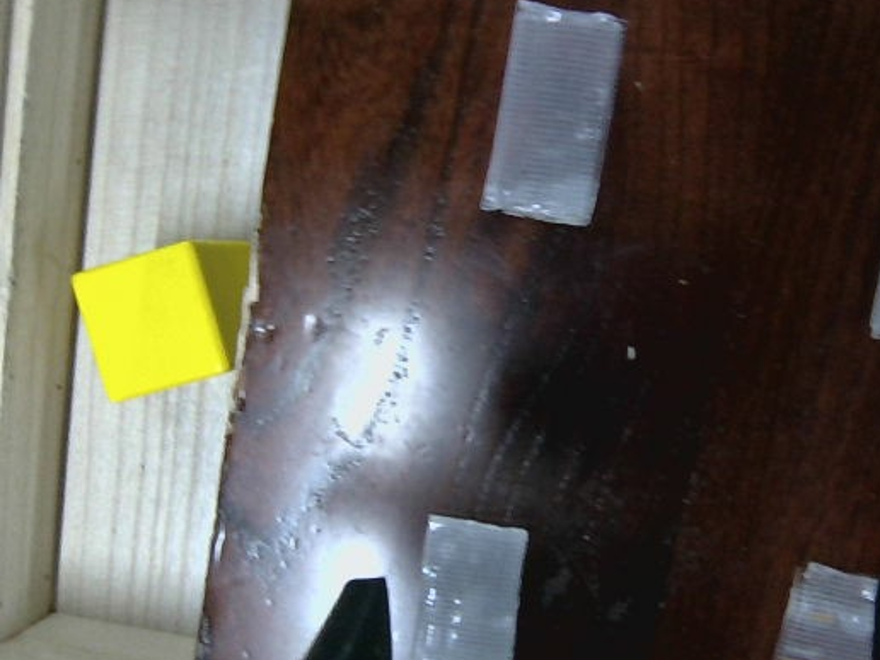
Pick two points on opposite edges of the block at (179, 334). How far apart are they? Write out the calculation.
True size ≈ 4.7 cm
Opposite edges: (156, 251), (193, 381)
Size in pixels = √((193 - 156)² + (381 - 251)²) = 135 px
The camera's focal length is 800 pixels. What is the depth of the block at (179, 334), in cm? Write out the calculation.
Depth = focal length × true size / size in pixels = 800 × 4.7 / 135 = 27.9 cm
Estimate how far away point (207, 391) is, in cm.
33.4
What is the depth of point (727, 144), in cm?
24.4
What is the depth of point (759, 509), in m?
0.258
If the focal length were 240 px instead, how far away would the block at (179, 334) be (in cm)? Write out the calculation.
Depth = focal length × true size / size in pixels = 240 × 4.7 / 135 = 8.4 cm
